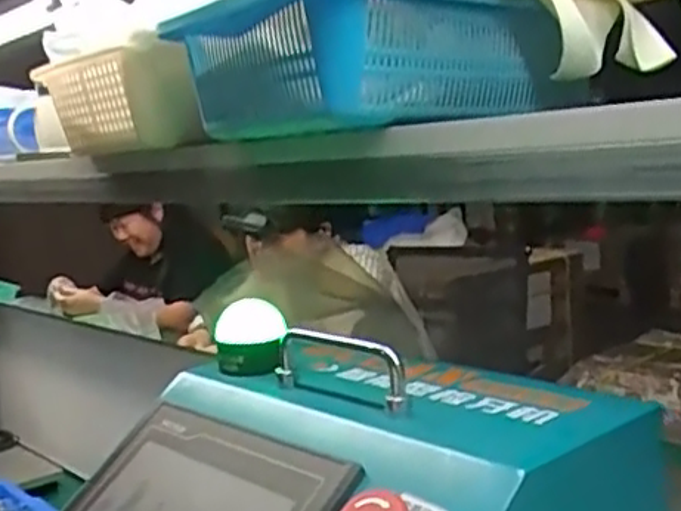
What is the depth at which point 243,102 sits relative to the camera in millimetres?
624

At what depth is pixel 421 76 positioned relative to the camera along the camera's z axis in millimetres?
545

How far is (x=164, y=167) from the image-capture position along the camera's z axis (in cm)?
76.0

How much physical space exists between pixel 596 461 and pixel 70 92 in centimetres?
60.4

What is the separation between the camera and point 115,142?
0.767 metres

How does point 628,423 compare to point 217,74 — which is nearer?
point 628,423

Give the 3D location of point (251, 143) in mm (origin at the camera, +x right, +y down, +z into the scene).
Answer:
(-69, -86, 638)

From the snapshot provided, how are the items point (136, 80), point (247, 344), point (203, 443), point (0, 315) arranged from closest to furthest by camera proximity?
point (203, 443) < point (247, 344) < point (136, 80) < point (0, 315)

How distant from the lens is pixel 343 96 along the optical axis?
51.6 centimetres

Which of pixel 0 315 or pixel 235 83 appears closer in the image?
pixel 235 83

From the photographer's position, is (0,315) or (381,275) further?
(381,275)

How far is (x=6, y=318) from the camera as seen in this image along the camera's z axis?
1.308 m

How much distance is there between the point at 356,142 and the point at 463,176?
0.302ft

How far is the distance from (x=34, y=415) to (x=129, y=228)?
124.1 centimetres

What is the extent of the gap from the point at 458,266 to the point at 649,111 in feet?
8.055

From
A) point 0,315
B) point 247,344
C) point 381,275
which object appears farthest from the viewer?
point 381,275

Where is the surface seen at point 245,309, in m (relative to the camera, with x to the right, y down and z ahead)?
(-0.067, 0.038, 0.588)

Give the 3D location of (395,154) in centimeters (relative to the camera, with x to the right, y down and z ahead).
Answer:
(3.5, -6.5, 53.0)

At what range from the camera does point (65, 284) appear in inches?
91.88

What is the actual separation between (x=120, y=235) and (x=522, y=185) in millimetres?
2196

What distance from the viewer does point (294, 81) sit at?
53.6 cm

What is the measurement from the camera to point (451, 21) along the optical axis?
54.5 centimetres

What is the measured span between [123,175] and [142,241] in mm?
1772
